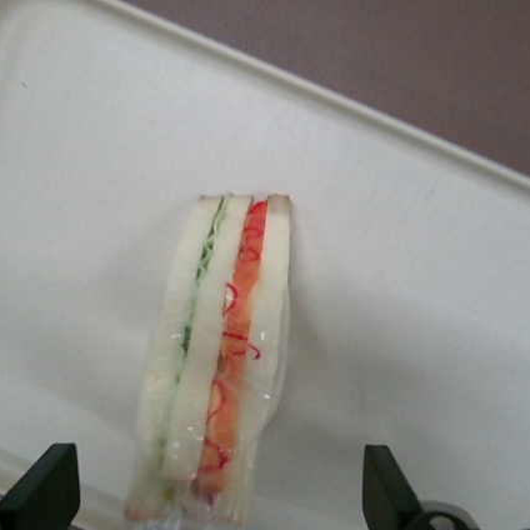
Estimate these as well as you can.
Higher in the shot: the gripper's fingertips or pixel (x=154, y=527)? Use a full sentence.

In the shot, the gripper's fingertips appear higher than pixel (x=154, y=527).

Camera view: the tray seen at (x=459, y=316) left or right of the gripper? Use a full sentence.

To grasp the tray seen at (x=459, y=316), the jaws have to slide right.

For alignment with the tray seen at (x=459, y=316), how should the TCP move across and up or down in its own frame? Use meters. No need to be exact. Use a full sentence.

The sideways and vertical offset from the gripper's axis to the tray seen at (x=459, y=316) is 0.11 m to the right and 0.03 m up.

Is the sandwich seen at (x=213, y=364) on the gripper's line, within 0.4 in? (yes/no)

No

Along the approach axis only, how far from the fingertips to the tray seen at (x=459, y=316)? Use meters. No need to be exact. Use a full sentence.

In the pointing direction, the distance still to close between the jaws and the tray seen at (x=459, y=316) is 0.09 m.

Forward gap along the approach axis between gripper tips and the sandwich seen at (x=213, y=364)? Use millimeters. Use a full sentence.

Looking down the gripper's axis, the fingertips are behind the sandwich seen at (x=213, y=364) by 26 mm.

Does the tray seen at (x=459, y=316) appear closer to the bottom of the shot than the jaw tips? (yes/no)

No.

